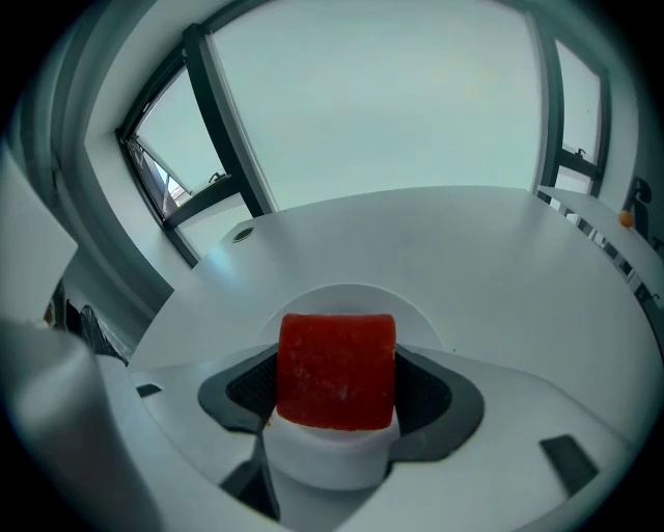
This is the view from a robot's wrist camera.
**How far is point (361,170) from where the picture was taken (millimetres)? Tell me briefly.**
About 608 mm.

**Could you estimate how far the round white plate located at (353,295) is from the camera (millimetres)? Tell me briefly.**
About 140 mm from the camera.

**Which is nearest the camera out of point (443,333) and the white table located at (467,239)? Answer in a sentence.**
The closer one is point (443,333).

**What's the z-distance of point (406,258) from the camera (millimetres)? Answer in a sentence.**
It's about 171 mm away.

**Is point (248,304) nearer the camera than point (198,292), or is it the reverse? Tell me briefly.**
Point (248,304), it seems.

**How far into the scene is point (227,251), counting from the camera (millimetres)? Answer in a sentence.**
I'd say 308 mm.

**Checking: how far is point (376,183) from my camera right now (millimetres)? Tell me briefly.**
638 mm or so.

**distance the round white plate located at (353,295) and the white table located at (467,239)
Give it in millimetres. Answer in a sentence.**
I get 169 mm.

